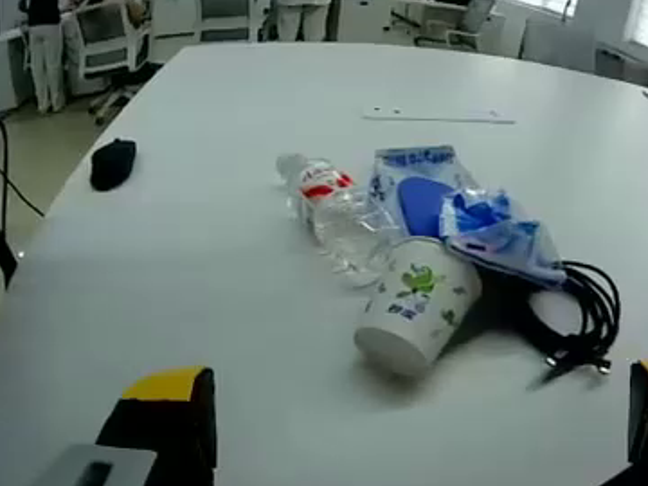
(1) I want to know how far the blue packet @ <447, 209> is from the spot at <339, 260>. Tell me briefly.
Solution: About 4 inches, straight-line.
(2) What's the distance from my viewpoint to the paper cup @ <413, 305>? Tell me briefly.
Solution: Somewhere near 9 inches.
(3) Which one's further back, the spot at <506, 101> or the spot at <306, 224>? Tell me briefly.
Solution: The spot at <506, 101> is deeper.
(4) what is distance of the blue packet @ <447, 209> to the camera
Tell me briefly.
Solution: Somewhere near 13 inches.
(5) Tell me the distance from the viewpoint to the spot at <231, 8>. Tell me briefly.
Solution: The depth is 91 inches.
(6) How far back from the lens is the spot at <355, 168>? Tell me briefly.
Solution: Around 18 inches.
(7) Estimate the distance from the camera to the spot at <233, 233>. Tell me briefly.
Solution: 14 inches or so.
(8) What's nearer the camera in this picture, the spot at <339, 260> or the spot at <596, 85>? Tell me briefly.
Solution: The spot at <339, 260> is nearer the lens.
